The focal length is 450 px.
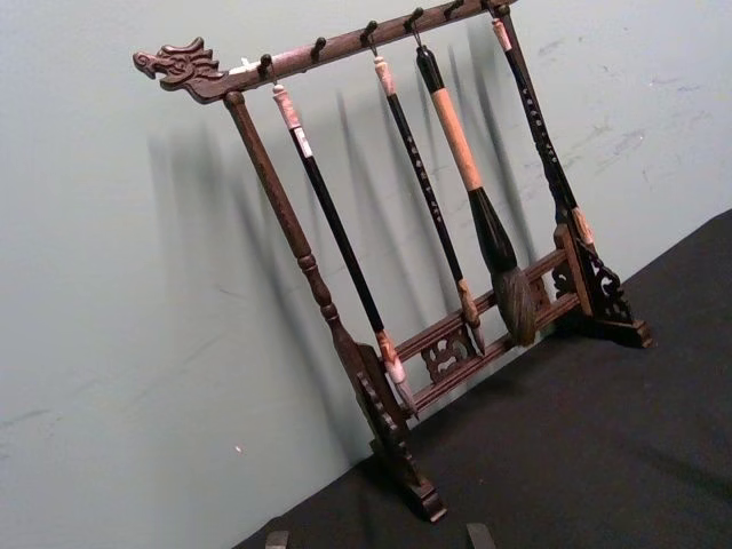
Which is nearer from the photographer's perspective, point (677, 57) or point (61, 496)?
point (61, 496)

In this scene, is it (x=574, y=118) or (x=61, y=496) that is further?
(x=574, y=118)

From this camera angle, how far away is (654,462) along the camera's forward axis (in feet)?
1.001

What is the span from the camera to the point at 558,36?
1.347 feet

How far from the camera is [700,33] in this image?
0.464 meters

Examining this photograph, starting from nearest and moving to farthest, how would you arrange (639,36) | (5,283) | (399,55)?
(5,283)
(399,55)
(639,36)

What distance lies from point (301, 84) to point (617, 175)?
35.4 centimetres

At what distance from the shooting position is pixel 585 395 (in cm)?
37.1

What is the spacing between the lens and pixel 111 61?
304 mm

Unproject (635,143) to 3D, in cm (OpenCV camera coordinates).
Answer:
(28.3, -13.1, 47.3)

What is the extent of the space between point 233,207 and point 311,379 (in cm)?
16.1

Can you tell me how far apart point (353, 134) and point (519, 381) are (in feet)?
0.860

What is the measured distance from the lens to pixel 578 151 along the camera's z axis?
1.506ft

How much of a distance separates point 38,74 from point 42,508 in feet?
1.051

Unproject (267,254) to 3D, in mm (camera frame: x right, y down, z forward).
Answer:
(-81, -11, 363)

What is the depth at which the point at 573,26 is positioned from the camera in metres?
0.420

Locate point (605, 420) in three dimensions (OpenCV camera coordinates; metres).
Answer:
(0.183, 0.118, 0.344)

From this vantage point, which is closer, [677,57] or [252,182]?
[252,182]

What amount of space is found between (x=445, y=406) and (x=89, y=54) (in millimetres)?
391

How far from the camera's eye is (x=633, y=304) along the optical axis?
444 millimetres

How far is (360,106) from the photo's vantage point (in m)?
0.363

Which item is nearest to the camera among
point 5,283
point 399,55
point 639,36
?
point 5,283

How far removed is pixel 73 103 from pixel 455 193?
0.987 feet
